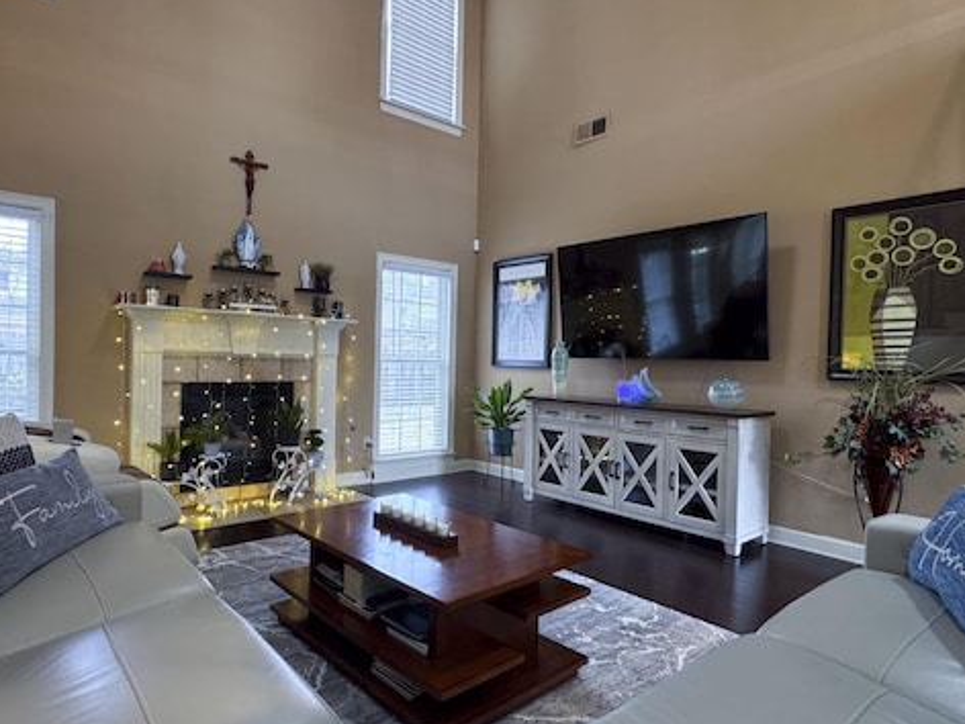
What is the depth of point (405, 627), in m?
2.049
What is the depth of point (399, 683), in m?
1.984
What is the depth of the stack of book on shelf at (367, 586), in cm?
220.7
